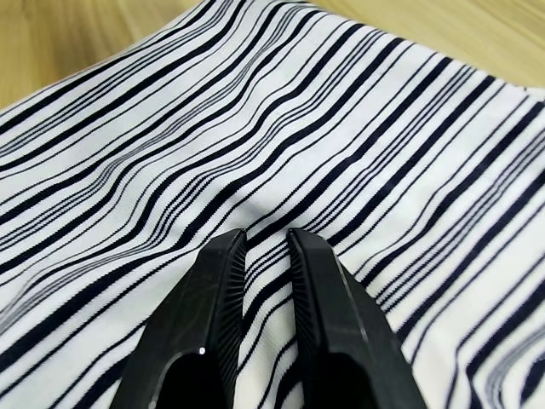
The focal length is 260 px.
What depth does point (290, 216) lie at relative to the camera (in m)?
0.103

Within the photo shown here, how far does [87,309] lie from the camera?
88 millimetres

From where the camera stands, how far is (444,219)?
0.301ft

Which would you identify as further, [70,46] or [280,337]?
[70,46]

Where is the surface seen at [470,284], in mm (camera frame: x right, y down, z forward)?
(62, 20, 81)

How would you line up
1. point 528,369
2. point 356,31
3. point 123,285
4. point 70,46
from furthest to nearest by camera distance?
point 70,46 > point 356,31 > point 123,285 > point 528,369

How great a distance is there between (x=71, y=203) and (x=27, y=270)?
0.109 ft

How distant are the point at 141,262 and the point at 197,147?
5.8 cm

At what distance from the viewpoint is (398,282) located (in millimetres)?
86

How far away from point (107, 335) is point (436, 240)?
0.114m

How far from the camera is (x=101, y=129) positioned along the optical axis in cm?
13.5

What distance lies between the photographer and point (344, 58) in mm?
126

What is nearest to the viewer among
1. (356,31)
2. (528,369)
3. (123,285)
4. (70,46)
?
(528,369)

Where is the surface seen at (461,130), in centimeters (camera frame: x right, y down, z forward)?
(7.6, -3.5, 10.3)

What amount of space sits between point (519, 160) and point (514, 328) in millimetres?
60

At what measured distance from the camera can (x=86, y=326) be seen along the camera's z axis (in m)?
0.085

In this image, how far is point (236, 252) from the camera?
0.079 m

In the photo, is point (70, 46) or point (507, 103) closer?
point (507, 103)

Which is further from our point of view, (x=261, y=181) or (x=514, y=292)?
(x=261, y=181)

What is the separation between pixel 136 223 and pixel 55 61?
5.37 inches

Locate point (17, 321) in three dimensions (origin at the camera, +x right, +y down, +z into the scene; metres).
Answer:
(-0.084, 0.034, 0.084)

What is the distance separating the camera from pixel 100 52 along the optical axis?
0.526 ft

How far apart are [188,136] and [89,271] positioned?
0.238 feet
